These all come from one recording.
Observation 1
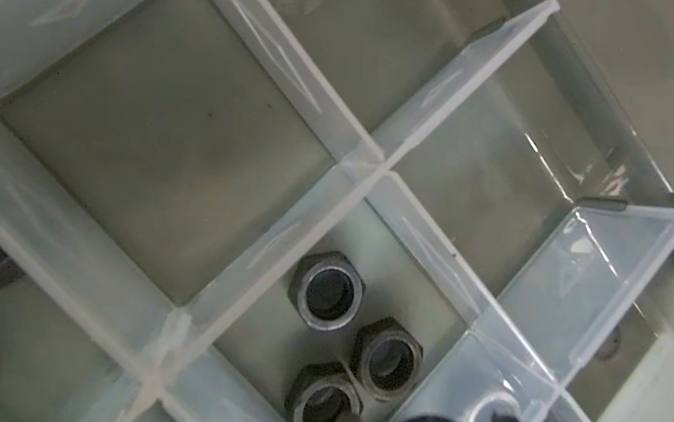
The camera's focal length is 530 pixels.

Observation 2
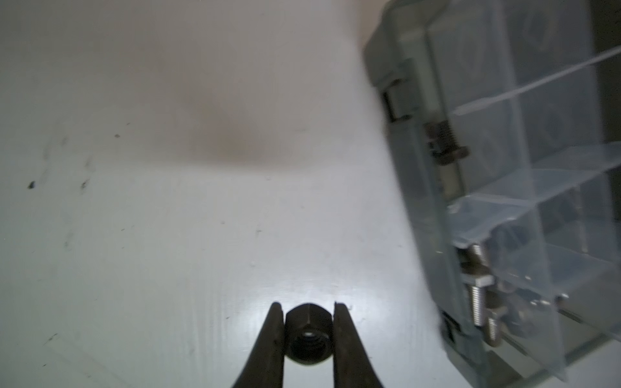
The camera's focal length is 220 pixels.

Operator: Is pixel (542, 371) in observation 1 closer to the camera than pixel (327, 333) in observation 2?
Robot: no
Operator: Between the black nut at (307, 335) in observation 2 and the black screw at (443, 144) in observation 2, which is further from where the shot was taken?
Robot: the black screw
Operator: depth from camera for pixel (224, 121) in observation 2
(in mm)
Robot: 168 millimeters
